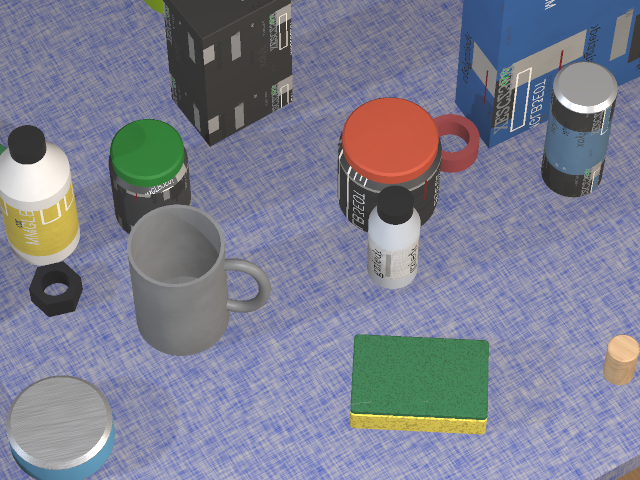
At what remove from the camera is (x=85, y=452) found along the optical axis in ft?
6.05

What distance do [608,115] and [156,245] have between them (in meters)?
0.39

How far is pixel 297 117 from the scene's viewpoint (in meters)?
2.06

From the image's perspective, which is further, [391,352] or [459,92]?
[459,92]

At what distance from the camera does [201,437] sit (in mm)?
1891

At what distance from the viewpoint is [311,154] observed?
6.692 feet

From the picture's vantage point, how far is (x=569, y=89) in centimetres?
191.2

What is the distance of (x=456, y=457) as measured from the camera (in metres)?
1.88

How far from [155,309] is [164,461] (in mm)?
123

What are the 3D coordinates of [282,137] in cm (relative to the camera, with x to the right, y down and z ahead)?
(-3.3, -9.0, 204.9)

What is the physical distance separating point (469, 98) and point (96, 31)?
34.9cm

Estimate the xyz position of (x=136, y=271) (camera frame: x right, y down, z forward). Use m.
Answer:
(-0.146, 0.025, 1.846)

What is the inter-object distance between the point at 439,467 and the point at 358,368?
0.338 ft

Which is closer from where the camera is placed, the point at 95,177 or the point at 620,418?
the point at 620,418

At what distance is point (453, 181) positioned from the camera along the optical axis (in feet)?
6.64

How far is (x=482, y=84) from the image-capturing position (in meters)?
1.99
